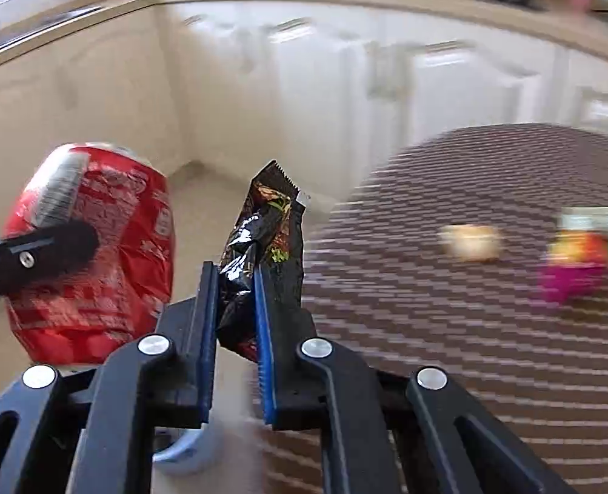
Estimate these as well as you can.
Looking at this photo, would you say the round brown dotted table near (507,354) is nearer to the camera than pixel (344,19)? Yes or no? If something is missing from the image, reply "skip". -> Yes
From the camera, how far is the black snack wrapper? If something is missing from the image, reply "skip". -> About 4.9 inches
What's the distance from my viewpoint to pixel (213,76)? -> About 43.9 inches
